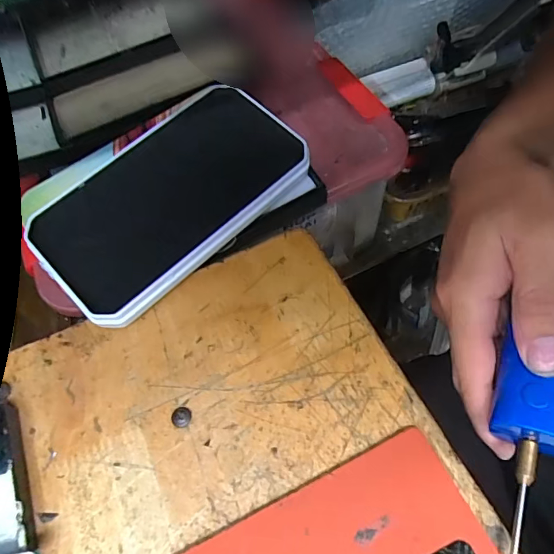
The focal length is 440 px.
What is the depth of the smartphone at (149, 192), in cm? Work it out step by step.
Opposite edges: (53, 278), (263, 105)
Actual span across the view ~ 17.4 cm
Span in pixels = sqrt((263 - 53)**2 + (278 - 105)**2) = 272 px
Distance = focal length * actual span / span in pixels = 440 * 17.4 / 272 = 28.1 cm
